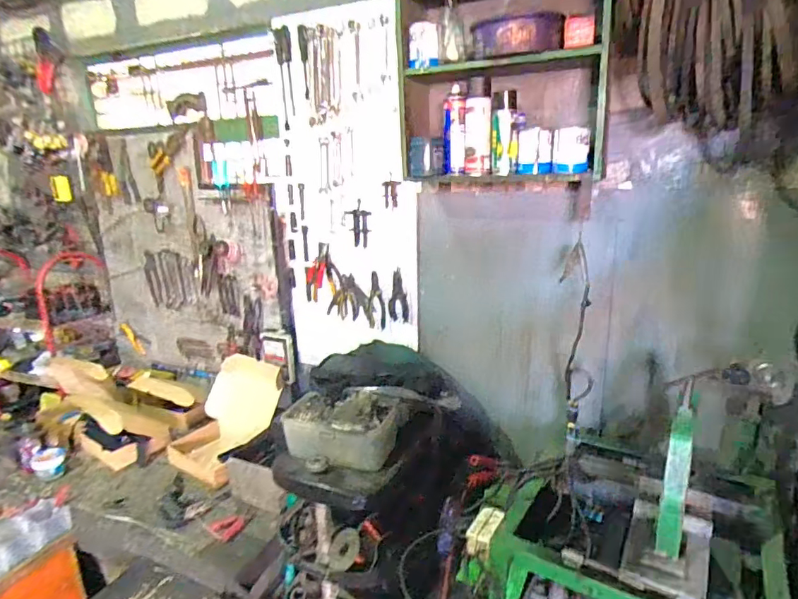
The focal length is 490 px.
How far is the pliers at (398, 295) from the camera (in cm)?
164.2
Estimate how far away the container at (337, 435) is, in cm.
129.0
